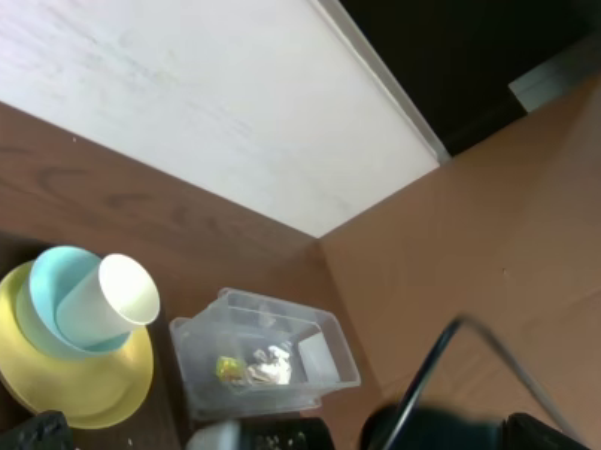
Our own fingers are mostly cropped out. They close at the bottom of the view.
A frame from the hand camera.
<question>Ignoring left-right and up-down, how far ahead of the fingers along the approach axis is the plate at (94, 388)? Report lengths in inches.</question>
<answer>12.5 inches</answer>
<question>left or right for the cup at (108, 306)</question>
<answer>Left</answer>
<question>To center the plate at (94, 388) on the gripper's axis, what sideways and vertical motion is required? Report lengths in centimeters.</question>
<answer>18.9 centimeters to the left, then 25.4 centimeters down</answer>
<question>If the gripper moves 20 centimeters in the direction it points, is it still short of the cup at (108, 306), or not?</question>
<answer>Yes</answer>
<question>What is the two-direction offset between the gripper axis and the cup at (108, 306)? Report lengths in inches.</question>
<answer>6.3 inches to the left, then 6.1 inches down</answer>
